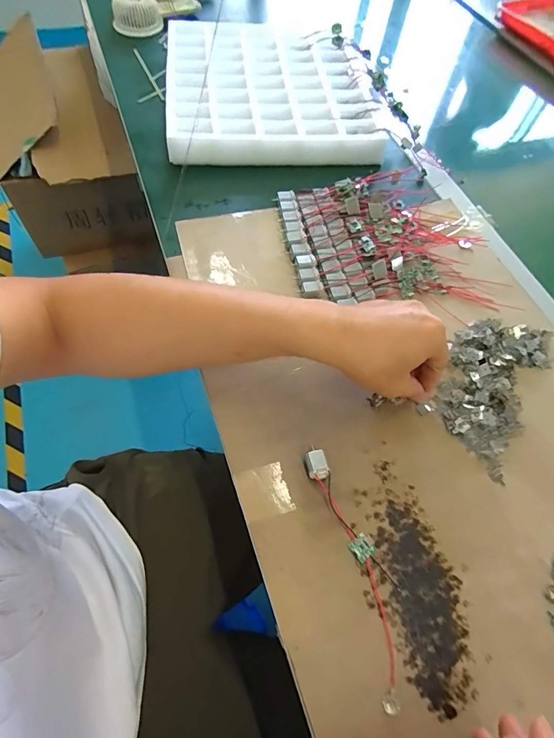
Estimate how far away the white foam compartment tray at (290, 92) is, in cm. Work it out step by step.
Opposite edges: (165, 103), (379, 105)
Real size ≈ 33.8 cm
Size in pixels = √((379 − 165)² + (105 − 103)²) = 214 px
Focal length ≈ 400 px
Depth = focal length × real size ÷ size in pixels = 400 × 33.8 ÷ 214 = 63.2 cm
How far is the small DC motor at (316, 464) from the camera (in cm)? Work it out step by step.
Opposite edges: (316, 449), (316, 480)
Real size ≈ 2.9 cm
Size in pixels = 480 − 449 = 31 px
Depth = focal length × real size ÷ size in pixels = 400 × 2.9 ÷ 31 = 37.4 cm
